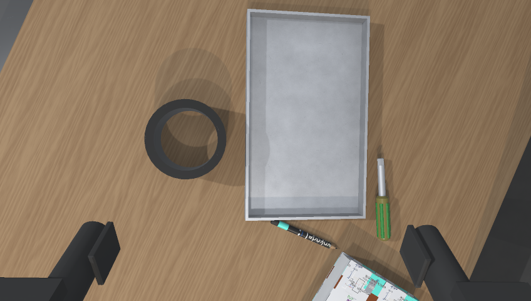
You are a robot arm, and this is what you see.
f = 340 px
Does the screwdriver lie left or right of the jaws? Right.
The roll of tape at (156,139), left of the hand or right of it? Left.
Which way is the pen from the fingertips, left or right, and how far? Right: 0.054 m.
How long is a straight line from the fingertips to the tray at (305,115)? 0.365 m.
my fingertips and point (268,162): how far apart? 0.348 m.
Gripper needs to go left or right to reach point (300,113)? Right.
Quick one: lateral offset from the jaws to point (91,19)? Left: 0.221 m.
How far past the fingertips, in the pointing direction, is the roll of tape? 0.281 m.
